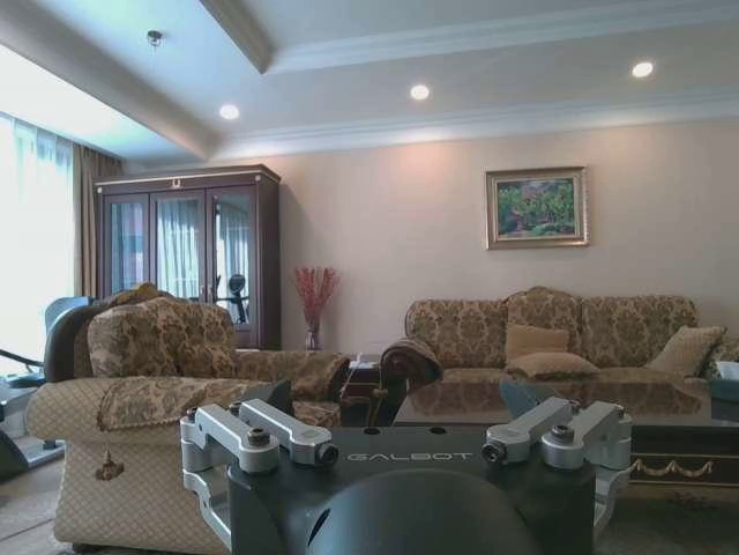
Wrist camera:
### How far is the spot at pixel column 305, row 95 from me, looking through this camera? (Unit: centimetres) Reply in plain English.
The depth of the spot at pixel column 305, row 95 is 346.1 centimetres.

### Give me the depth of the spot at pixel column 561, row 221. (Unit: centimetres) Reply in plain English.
The depth of the spot at pixel column 561, row 221 is 366.4 centimetres.

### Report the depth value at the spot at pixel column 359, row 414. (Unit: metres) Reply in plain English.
The depth of the spot at pixel column 359, row 414 is 3.701 metres.

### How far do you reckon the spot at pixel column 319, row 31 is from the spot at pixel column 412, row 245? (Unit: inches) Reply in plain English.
The distance of the spot at pixel column 319, row 31 from the spot at pixel column 412, row 245 is about 69.5 inches.

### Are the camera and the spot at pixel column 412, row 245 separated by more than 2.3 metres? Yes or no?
yes

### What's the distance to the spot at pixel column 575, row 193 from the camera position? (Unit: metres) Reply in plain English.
Relative to the camera, the spot at pixel column 575, row 193 sits at a depth of 3.650 metres.

